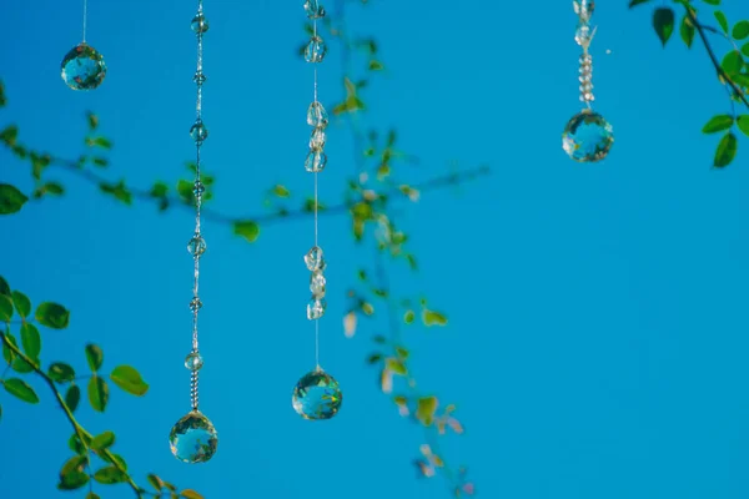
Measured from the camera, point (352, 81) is 114 centimeters away.
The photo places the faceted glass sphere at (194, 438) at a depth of 87 centimeters.
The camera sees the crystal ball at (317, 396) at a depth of 83 centimeters.
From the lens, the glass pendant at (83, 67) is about 88 centimeters away.
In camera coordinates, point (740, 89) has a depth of 86 centimeters.
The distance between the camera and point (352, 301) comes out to 109 centimeters.
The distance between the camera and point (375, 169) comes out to 116 centimeters.
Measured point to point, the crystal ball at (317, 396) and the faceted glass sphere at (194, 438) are 9 centimeters apart.
